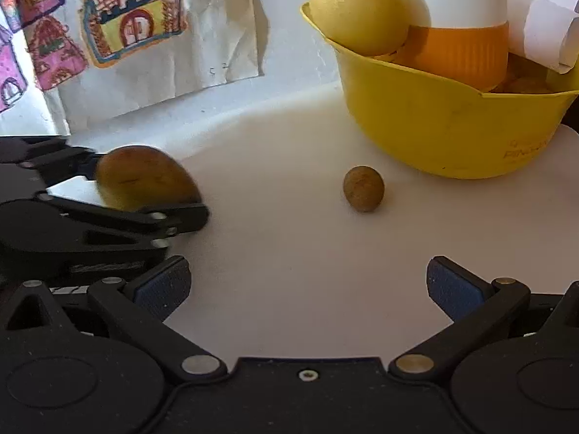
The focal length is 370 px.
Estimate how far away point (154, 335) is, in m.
0.062
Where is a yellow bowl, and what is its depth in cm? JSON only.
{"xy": [451, 128], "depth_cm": 19.2}
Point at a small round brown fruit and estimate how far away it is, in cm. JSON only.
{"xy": [363, 188], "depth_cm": 22.6}
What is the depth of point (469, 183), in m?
0.244
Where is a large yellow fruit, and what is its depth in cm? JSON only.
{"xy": [358, 6], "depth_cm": 17.9}
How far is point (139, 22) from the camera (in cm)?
24.3
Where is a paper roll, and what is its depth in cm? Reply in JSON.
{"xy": [549, 31], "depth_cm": 19.4}
